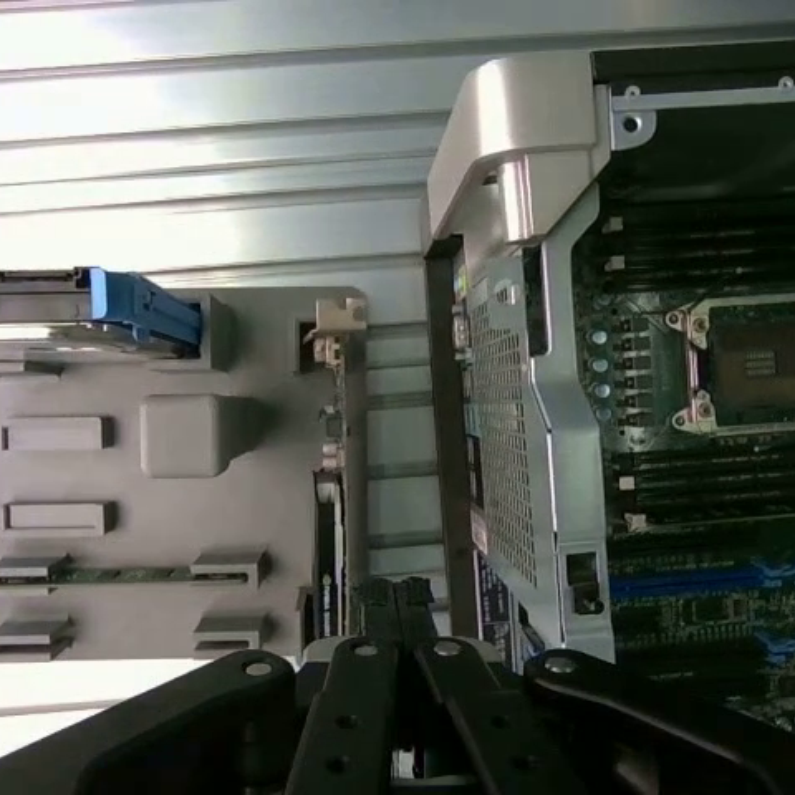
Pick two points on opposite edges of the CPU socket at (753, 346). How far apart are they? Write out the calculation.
Physical size ≈ 7.3 cm
Edges: (750, 297), (760, 431)
Size in the image = √((760 - 750)² + (431 - 297)²) = 134 px
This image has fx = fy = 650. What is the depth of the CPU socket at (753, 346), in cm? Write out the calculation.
Distance = focal length · physical size / size in the image = 650 · 7.3 / 134 = 35.4 cm
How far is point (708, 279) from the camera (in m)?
0.352
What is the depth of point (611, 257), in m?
0.335
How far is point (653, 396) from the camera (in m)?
0.352
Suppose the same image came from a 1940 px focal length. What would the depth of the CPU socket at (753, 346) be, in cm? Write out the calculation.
Distance = focal length · physical size / size in the image = 1940 · 7.3 / 134 = 105.7 cm
